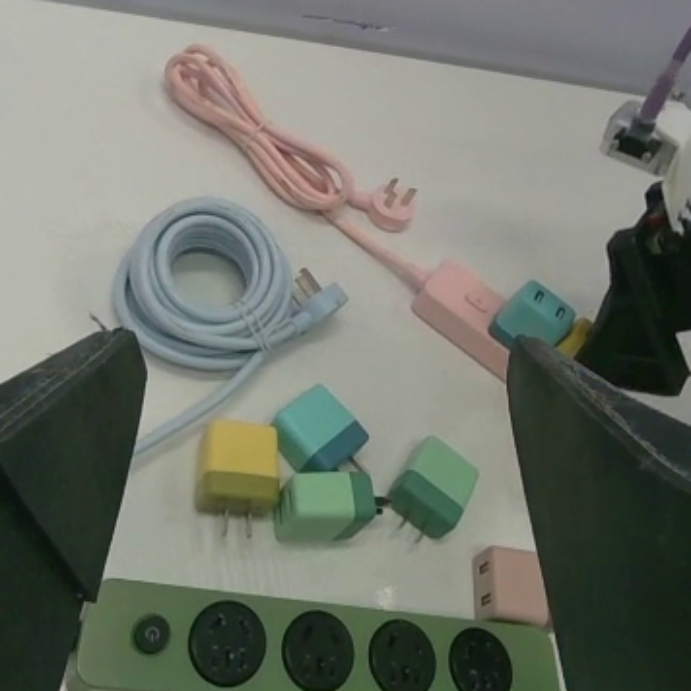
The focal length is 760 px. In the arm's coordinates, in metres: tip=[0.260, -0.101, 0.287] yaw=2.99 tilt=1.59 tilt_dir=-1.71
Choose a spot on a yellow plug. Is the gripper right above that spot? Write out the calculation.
Yellow plug: at (235, 482)
Going straight down, the gripper lands at: (109, 642)
Offset right in the image ≈ 0.049 m
Offset up in the image ≈ 0.084 m
Image right, in the arm's axes = (cos(yaw), sin(yaw)) = (cos(2.99), sin(2.99)) = (-0.989, 0.151)
Image up, in the arm's axes = (-sin(yaw), cos(yaw)) = (-0.151, -0.989)
Move = offset right · image right + offset up · image up = 0.049 · (-0.989, 0.151) + 0.084 · (-0.151, -0.989) = (-0.061, -0.076) m
Target = tip + move = (0.260, -0.101) + (-0.061, -0.076) = (0.199, -0.177) m
Length of the move = √((-0.061)² + (-0.076)²) = 0.097 m
Lined up (within 0.02 m)? 0.097 ≥ 0.02, so no
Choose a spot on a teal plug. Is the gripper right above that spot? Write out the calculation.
Teal plug: at (429, 495)
Going straight down, the gripper lands at: (109, 642)
Offset right in the image ≈ 0.164 m
Offset up in the image ≈ 0.097 m
Image right, in the arm's axes = (cos(yaw), sin(yaw)) = (cos(2.99), sin(2.99)) = (-0.989, 0.151)
Image up, in the arm's axes = (-sin(yaw), cos(yaw)) = (-0.151, -0.989)
Move = offset right · image right + offset up · image up = 0.164 · (-0.989, 0.151) + 0.097 · (-0.151, -0.989) = (-0.177, -0.071) m
Target = tip + move = (0.260, -0.101) + (-0.177, -0.071) = (0.083, -0.172) m
Length of the move = √((-0.177)² + (-0.071)²) = 0.191 m
Lined up (within 0.02 m)? 0.191 ≥ 0.02, so no
